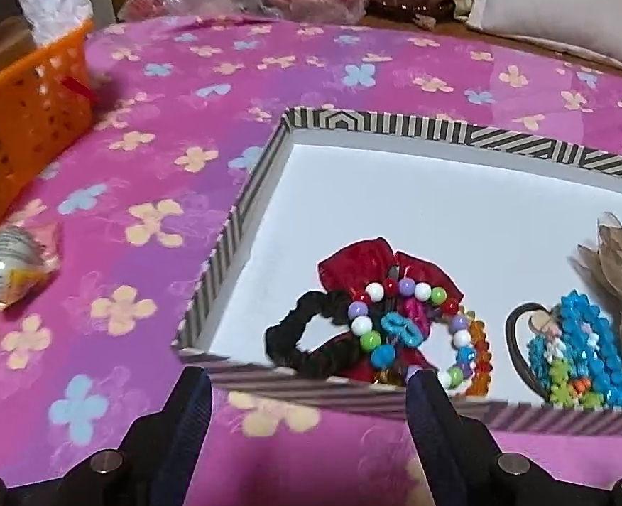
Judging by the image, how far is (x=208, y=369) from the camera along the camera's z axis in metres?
0.198

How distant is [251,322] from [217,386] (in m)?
0.043

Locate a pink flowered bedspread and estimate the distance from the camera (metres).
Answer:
[143, 209], 0.301 metres

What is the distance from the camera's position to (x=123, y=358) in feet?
0.755

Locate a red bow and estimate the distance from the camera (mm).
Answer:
(356, 266), 250 mm

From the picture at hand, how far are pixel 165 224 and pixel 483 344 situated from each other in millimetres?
222

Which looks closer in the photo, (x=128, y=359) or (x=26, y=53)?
(x=128, y=359)

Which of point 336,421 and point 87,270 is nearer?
point 336,421

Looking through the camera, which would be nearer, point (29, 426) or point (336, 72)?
point (29, 426)

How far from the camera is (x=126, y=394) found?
0.702 ft

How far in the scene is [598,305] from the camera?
0.780ft

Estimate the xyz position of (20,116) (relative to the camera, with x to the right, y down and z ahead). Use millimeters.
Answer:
(-267, -130, 327)

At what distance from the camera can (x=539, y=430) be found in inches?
7.11

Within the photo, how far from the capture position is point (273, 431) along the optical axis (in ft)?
0.656

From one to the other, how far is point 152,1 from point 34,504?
947mm

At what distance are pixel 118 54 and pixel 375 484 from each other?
0.607m

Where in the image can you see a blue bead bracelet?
(590,351)

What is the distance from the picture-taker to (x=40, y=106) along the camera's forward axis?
348 mm

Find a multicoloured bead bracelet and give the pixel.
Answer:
[412,330]

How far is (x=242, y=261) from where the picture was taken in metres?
0.268

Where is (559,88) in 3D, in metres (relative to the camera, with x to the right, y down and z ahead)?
(0.310, -0.210, 0.458)
